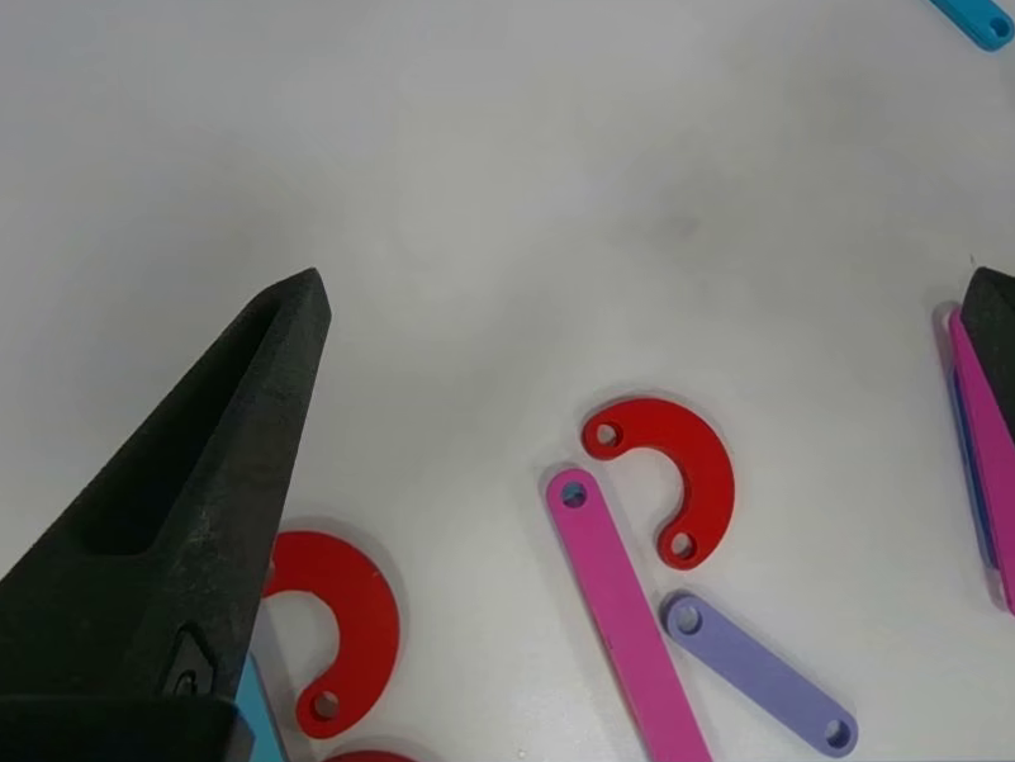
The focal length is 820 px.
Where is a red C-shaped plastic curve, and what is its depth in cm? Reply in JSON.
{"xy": [319, 567], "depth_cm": 28.2}
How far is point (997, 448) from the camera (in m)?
0.334
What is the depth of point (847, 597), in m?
0.321
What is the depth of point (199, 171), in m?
0.313
